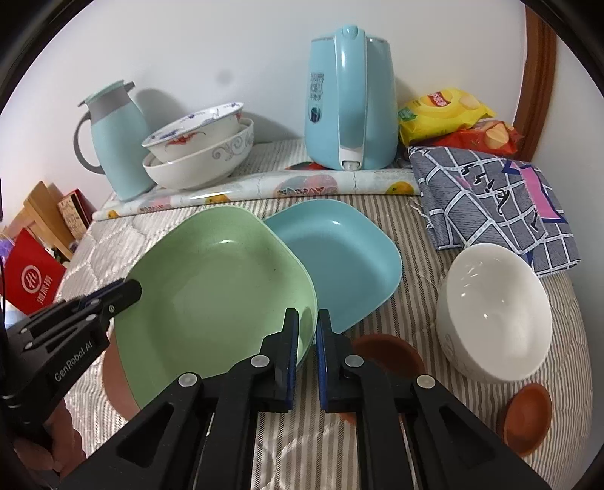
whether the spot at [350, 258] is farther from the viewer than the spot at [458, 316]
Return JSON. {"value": true}
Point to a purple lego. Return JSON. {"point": null}
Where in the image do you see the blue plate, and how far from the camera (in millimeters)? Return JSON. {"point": [339, 256], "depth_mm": 234}
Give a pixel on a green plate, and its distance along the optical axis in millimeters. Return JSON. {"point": [214, 290], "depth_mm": 172}
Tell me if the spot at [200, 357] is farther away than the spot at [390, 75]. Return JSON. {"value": false}
